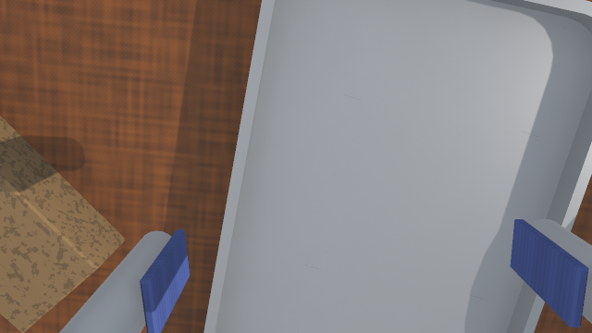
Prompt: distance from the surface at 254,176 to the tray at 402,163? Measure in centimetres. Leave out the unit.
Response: 6.1

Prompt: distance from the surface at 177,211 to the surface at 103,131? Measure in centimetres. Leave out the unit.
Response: 4.5

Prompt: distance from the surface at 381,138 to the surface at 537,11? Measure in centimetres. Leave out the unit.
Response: 7.6

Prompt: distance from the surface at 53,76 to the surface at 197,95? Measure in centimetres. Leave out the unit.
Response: 5.8

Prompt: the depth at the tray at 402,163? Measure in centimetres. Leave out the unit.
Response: 17.9

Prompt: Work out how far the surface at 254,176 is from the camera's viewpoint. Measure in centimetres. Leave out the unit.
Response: 17.9

